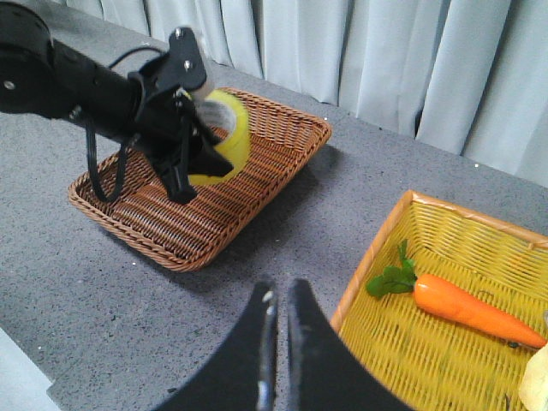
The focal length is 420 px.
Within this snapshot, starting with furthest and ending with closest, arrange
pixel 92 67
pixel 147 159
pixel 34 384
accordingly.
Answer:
pixel 34 384 → pixel 147 159 → pixel 92 67

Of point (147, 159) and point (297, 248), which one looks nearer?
point (147, 159)

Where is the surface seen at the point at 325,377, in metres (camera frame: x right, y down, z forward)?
(0.008, 0.030, 0.069)

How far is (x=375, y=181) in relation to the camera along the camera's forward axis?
65.1 centimetres

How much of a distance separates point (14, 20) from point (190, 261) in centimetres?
28.1

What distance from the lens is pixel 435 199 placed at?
0.53 meters

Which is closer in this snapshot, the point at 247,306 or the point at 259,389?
the point at 259,389

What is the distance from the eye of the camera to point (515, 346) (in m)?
0.44

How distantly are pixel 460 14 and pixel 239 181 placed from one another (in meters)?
0.38

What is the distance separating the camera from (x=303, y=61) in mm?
772

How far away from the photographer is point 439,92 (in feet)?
2.08

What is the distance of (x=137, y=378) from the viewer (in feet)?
1.47

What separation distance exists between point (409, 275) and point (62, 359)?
39.7 centimetres

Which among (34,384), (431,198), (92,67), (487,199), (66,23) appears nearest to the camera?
(92,67)

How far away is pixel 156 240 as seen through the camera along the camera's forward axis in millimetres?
567

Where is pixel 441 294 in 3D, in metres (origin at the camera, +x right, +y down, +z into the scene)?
(0.177, 0.105, 0.455)

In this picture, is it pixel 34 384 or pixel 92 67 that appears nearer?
pixel 92 67

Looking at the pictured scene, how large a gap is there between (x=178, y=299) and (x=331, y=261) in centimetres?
19.9

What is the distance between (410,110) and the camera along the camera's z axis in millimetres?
685

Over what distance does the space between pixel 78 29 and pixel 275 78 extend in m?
0.58

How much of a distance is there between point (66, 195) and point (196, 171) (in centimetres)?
33.0

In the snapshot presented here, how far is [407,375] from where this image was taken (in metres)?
0.43

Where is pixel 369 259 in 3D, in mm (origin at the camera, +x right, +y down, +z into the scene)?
(102, 70, 464)
